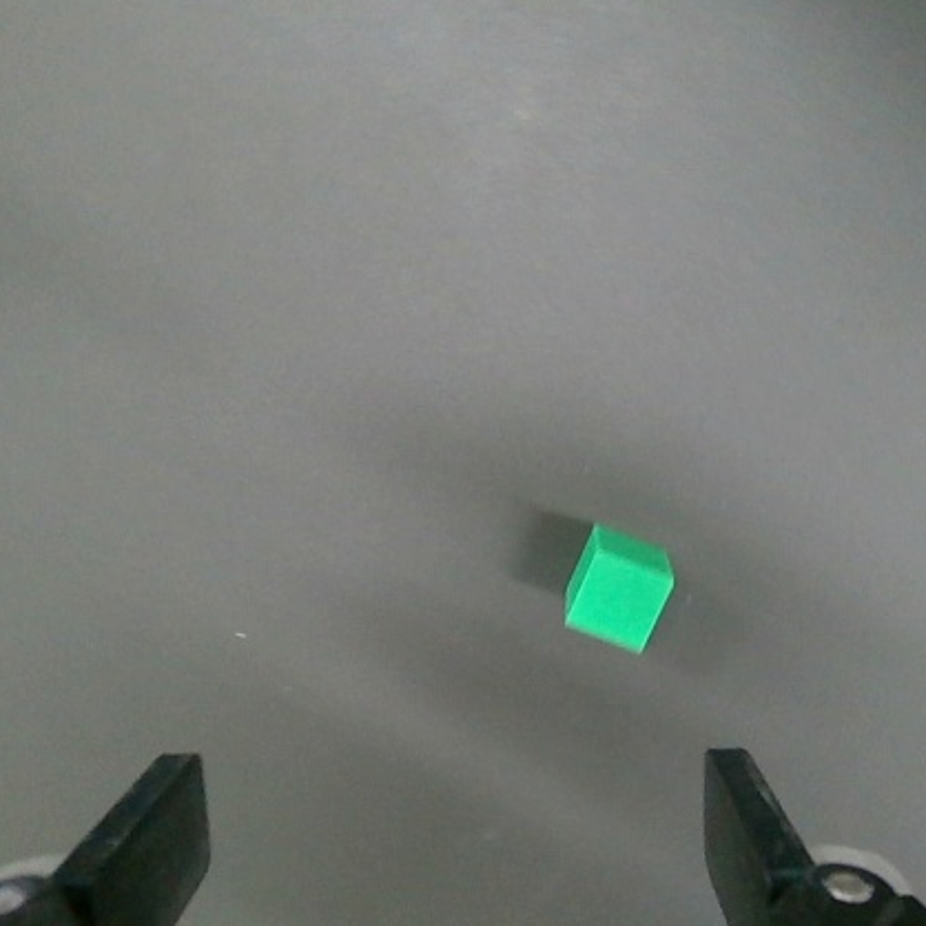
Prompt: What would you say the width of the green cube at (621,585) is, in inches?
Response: Around 1.5 in across.

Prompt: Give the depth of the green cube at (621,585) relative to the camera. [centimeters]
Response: I'd estimate 35.9 cm.

